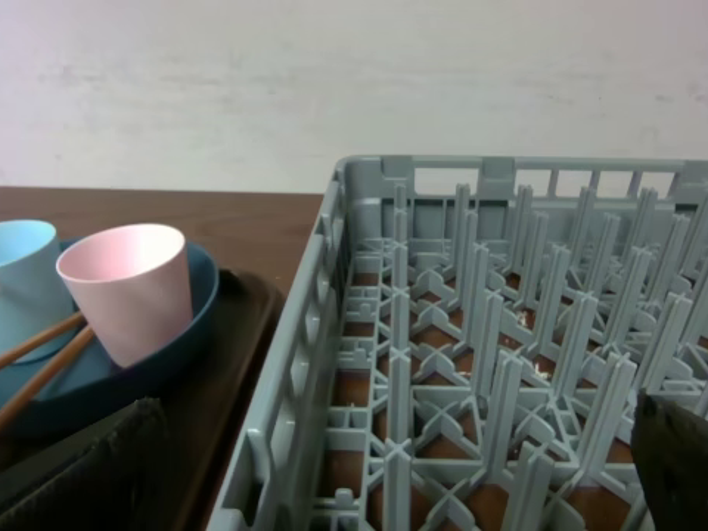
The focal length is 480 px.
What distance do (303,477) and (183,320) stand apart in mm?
150

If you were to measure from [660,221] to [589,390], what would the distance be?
0.644 ft

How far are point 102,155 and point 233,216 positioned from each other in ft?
0.68

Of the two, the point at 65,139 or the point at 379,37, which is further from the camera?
the point at 65,139

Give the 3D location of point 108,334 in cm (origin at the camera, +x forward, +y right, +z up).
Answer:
(31.9, -15.7, -4.4)

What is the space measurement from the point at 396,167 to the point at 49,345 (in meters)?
0.31

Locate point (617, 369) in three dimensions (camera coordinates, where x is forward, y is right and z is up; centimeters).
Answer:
(21.9, 12.6, -5.0)

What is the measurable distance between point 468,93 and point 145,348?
0.42 meters

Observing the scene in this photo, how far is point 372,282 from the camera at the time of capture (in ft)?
1.39

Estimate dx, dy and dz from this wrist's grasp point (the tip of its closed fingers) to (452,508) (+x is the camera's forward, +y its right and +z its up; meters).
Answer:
(0.143, 0.043, -0.088)

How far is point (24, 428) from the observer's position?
280mm

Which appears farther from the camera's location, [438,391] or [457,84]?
[457,84]

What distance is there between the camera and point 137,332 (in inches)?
12.47

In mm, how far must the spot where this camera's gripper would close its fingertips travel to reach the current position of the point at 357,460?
196

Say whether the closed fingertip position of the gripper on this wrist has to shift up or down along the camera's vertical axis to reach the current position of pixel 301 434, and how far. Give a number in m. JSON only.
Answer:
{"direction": "down", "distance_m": 0.048}

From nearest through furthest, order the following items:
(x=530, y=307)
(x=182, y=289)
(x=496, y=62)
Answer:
(x=182, y=289)
(x=530, y=307)
(x=496, y=62)

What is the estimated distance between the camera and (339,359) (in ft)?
1.11

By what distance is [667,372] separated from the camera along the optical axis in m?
0.32

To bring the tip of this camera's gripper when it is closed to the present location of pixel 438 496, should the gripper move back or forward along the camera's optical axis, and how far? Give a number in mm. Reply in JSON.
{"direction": "forward", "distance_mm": 150}

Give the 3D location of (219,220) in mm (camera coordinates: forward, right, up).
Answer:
(562, -154, 52)

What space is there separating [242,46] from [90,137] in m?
0.23

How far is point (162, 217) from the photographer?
569mm

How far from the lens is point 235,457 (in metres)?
0.17

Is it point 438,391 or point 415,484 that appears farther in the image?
point 438,391

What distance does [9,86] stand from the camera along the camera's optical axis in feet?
1.97

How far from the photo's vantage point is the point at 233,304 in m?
0.41

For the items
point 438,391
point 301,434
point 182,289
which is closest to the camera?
point 301,434
